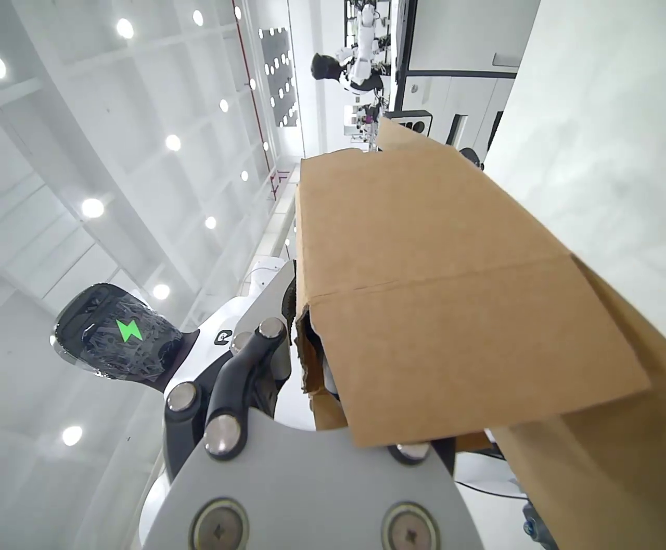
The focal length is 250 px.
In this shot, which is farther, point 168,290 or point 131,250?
point 168,290

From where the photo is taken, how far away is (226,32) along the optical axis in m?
4.675

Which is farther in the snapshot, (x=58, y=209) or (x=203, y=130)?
(x=203, y=130)

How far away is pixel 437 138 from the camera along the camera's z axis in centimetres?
83.6

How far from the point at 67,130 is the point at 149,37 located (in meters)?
2.075

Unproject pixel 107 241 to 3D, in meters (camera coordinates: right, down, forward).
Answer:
(-2.835, -0.413, 3.232)

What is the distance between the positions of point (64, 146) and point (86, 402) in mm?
3079

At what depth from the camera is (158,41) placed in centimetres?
348.1

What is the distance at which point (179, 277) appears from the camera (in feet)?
14.114

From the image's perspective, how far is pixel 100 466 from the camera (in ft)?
9.870

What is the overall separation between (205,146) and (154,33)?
5.790ft

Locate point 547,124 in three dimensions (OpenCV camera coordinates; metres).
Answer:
(0.384, -0.251, 0.379)

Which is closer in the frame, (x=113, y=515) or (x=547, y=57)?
(x=547, y=57)

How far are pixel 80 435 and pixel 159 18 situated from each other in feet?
19.574

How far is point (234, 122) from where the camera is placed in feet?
17.035

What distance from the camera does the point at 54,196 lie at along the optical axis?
2615mm

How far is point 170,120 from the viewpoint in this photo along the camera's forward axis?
12.841 feet
